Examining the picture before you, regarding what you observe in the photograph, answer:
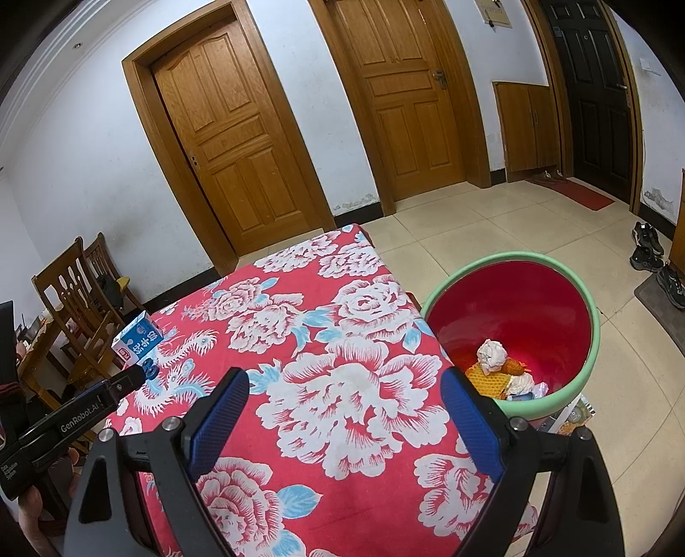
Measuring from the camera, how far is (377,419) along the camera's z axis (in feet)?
0.67

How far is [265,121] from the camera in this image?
149.5 cm

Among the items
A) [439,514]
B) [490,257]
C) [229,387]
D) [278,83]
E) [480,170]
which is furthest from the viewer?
[480,170]

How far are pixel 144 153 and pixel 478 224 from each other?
90.79 inches

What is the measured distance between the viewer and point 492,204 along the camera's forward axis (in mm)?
1551

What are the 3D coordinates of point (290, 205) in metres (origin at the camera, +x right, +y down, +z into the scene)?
(-0.407, -0.715, 1.933)

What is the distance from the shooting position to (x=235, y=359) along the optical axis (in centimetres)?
32.4

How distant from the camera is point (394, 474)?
0.16 metres

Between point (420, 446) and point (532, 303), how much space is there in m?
0.32

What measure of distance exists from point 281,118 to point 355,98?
0.49m

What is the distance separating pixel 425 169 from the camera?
1.89 metres

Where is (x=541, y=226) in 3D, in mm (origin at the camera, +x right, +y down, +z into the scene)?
(1180, -428, 1197)

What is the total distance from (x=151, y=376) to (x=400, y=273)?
1.15 metres

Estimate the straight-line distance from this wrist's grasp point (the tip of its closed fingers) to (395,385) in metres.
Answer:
0.11

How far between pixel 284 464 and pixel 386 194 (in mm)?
1847

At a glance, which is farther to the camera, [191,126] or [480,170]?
[480,170]

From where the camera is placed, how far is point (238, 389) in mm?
98

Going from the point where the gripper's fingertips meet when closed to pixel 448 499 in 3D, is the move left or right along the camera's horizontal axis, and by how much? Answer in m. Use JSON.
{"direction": "right", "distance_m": 0.072}

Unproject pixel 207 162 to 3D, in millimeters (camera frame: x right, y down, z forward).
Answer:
(-1046, -1041, 1635)

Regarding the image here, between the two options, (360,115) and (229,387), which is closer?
(229,387)

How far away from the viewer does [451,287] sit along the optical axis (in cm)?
36.4

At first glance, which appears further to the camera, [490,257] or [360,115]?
[360,115]

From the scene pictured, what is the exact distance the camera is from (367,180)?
66.53 inches

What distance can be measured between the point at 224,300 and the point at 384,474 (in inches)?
16.32

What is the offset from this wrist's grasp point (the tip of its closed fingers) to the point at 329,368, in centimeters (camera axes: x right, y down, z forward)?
(-1.5, 3.6, 13.7)

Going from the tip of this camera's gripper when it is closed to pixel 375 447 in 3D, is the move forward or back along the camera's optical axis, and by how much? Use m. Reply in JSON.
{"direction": "forward", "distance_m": 0.057}

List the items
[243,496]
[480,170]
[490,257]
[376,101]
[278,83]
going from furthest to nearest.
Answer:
1. [480,170]
2. [376,101]
3. [278,83]
4. [490,257]
5. [243,496]
